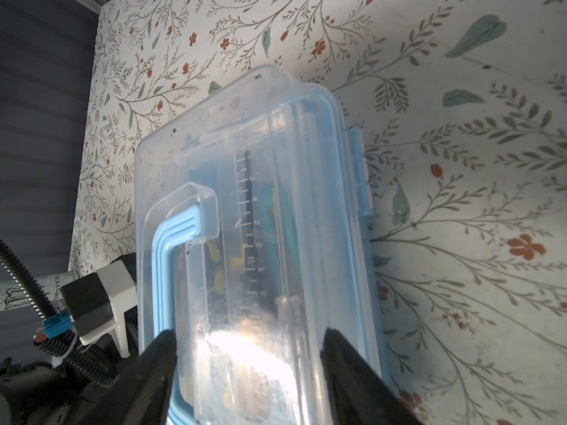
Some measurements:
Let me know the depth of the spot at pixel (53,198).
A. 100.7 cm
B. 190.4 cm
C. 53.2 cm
C. 53.2 cm

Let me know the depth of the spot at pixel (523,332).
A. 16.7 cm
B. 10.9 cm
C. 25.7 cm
A. 16.7 cm

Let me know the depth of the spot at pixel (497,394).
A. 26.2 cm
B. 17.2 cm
B. 17.2 cm

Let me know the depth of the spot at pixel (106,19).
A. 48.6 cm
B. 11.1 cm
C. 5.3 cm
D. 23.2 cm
A. 48.6 cm

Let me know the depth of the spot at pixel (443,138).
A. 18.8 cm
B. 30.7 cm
A. 18.8 cm

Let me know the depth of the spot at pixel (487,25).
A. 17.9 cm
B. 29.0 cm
A. 17.9 cm

